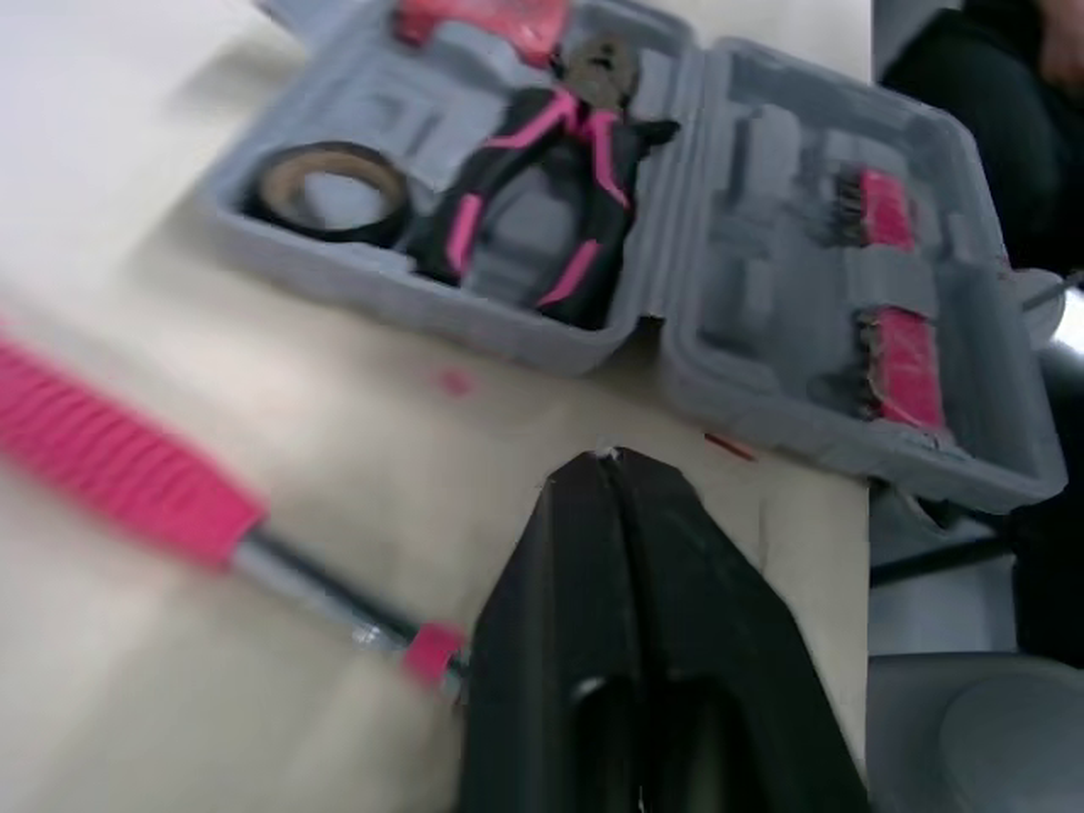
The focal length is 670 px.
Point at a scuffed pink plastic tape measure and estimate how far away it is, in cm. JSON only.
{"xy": [77, 439], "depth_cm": 12.8}
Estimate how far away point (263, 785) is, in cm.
11.1
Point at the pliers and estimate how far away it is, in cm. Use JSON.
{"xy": [585, 109], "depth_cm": 23.2}
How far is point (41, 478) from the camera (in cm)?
12.7
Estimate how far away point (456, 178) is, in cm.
19.5
